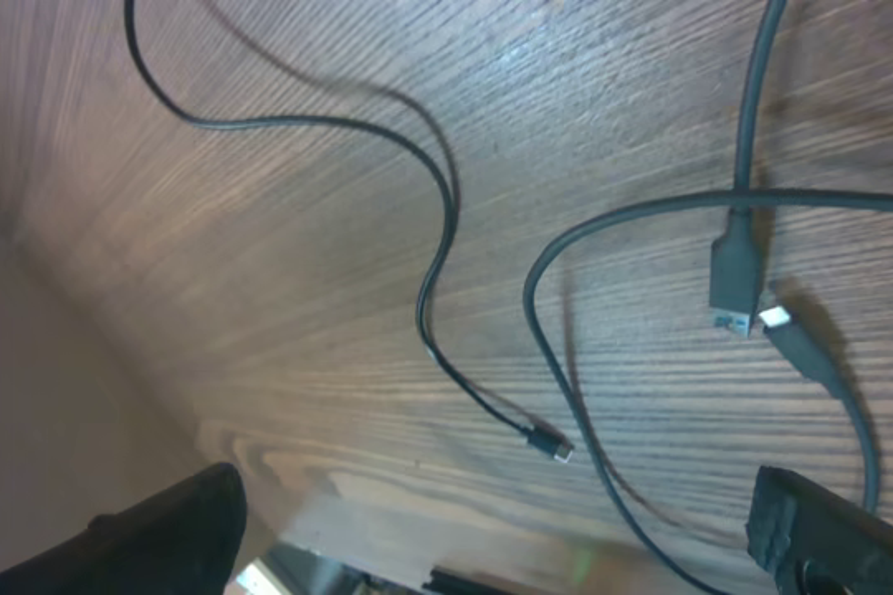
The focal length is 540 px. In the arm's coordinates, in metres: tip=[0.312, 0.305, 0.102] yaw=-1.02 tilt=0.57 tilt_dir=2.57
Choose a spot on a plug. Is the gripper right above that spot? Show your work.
Plug: pixel (736, 273)
Where the gripper would land: (684, 217)
Offset right in the image ≈ 0.020 m
Offset up in the image ≈ -0.013 m
Image right, in the arm's axes = (cos(yaw), sin(yaw)) = (cos(-1.02), sin(-1.02)) = (0.523, -0.852)
Image up, in the arm's axes = (-sin(yaw), cos(yaw)) = (0.852, 0.523)
Move = offset right × image right + offset up × image up = 0.020 × (0.523, -0.852) + (-0.013) × (0.852, 0.523) = (-0.001, -0.024) m
New position = tip + move = (0.312, 0.305) + (-0.001, -0.024) = (0.311, 0.281) m
Distance to move = √((-0.001)² + (-0.024)²) = 0.024 m
Lined up (within 0.02 m)? 0.024 ≥ 0.02, so no
